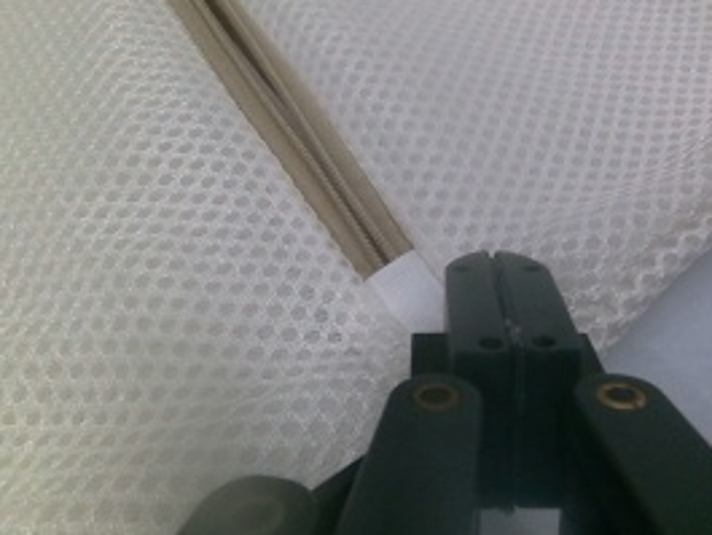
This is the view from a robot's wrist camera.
pixel (643,235)-pixel (278,12) closer to camera ... pixel (643,235)
closest to lens, pixel (106,490) or pixel (251,135) ... pixel (106,490)
dist pixel (377,280) to pixel (643,235) ... 4.5 cm
pixel (697,399) to pixel (106,490) dist ... 9.5 cm
